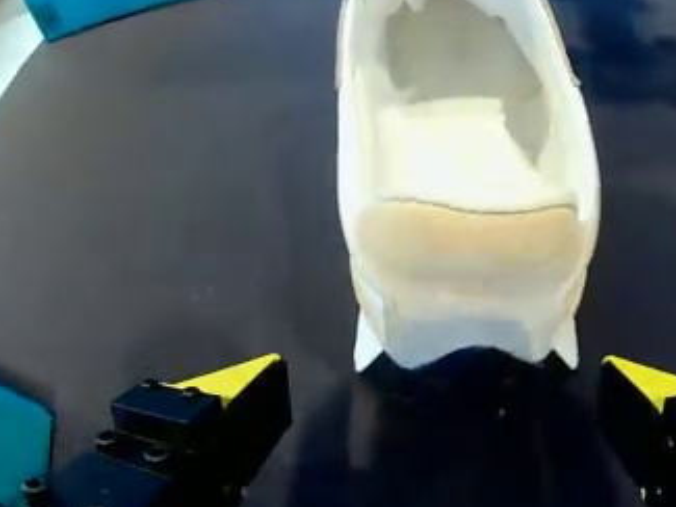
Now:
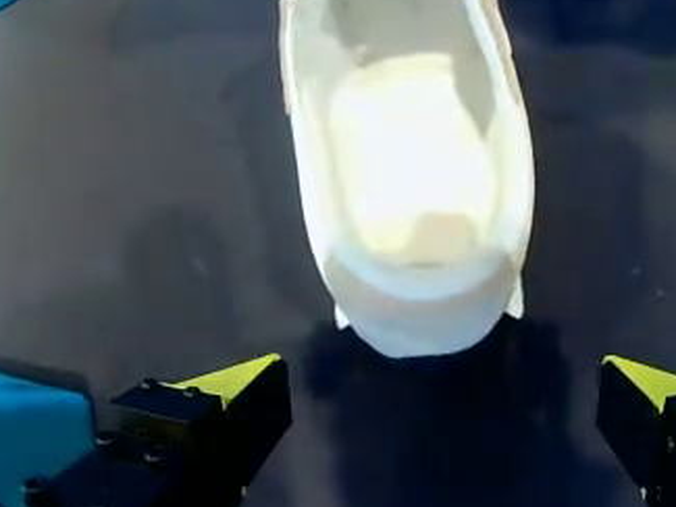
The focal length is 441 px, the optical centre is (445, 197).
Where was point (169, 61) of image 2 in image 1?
[216, 101]
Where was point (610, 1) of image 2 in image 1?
[652, 65]
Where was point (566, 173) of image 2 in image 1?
[619, 224]
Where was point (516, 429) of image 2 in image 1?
[566, 504]
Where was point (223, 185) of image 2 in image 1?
[254, 217]
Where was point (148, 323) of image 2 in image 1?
[145, 347]
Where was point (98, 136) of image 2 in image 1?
[132, 160]
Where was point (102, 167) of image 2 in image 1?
[131, 188]
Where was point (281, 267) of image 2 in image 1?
[305, 304]
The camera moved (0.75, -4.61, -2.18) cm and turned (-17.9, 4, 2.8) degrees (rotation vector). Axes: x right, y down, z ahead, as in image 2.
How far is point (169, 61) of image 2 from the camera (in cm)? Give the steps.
Same point in image 1: (216, 101)
Lens distortion: too large to triangulate
Depth by eye ≈ 26.1 cm
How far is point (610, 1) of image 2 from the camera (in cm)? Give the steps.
Same point in image 1: (652, 65)
Lens distortion: too large to triangulate
Depth by eye ≈ 28.2 cm
